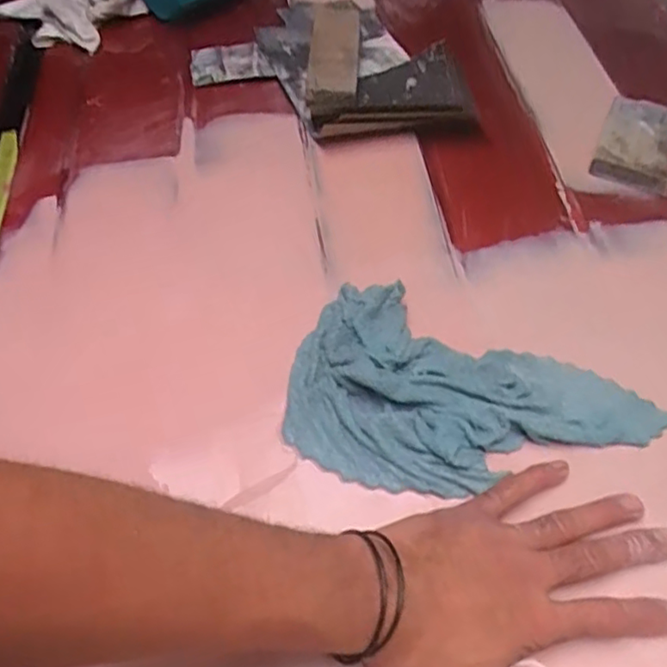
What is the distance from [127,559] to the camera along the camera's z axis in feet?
0.760

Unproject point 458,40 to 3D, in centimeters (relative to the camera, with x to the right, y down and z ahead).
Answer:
(12.7, -29.3, 66.6)

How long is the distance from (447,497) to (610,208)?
0.310 m

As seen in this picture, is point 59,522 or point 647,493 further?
point 647,493

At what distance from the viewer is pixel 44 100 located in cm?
68.9

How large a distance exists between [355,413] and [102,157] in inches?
14.39

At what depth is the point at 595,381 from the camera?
1.460 feet

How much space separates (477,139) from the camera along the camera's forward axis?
1.932 ft

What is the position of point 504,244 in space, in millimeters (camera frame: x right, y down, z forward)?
(141, -72, 528)

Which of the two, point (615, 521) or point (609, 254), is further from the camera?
point (609, 254)

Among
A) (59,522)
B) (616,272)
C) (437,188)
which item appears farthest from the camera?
(437,188)

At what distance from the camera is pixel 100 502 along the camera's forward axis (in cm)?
24.0

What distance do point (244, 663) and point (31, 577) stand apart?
0.555 feet

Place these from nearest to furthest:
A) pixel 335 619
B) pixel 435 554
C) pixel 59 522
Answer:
pixel 59 522 → pixel 335 619 → pixel 435 554

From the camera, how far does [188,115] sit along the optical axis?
0.644 metres

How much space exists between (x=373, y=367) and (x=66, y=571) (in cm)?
24.9

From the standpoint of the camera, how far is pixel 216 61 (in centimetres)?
69.2

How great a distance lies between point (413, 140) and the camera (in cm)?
60.5

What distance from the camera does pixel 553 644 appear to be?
0.339 meters

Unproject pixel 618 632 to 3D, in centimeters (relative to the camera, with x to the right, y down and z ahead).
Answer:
(15.8, 16.6, 33.8)

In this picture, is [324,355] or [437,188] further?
[437,188]

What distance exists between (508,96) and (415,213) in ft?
0.531

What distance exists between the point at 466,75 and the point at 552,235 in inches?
7.82
